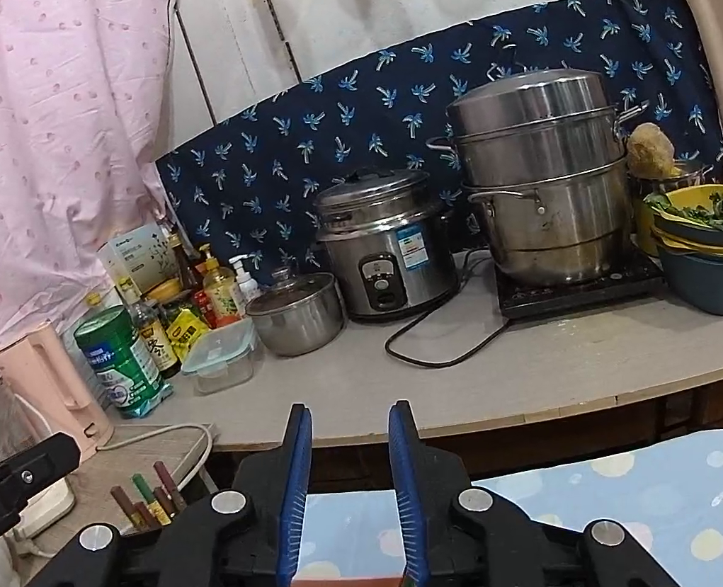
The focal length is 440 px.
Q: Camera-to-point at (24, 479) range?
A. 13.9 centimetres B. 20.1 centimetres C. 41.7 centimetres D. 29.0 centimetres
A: A
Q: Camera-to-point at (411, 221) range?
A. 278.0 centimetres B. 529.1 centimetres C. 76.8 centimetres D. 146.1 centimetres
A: C
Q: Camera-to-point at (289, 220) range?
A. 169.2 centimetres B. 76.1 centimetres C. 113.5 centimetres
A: C
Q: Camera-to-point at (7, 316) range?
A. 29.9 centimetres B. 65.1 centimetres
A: B
